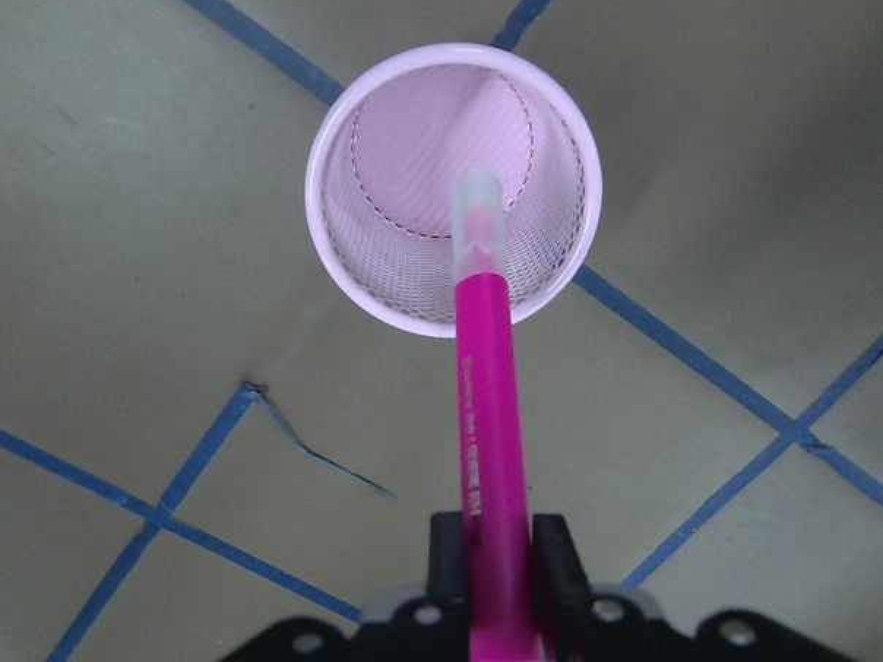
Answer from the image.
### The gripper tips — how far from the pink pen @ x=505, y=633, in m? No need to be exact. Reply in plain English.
The fingertips are 0.02m from the pink pen.

